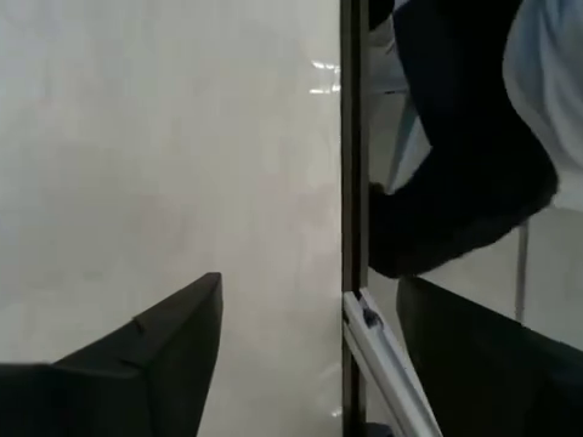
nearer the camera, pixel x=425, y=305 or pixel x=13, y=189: pixel x=425, y=305
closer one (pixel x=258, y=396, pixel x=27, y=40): pixel x=27, y=40
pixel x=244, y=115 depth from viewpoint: 18.8 cm
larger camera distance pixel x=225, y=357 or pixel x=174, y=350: pixel x=225, y=357
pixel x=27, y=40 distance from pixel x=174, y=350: 13.6 cm
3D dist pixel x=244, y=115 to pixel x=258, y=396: 14.8 cm
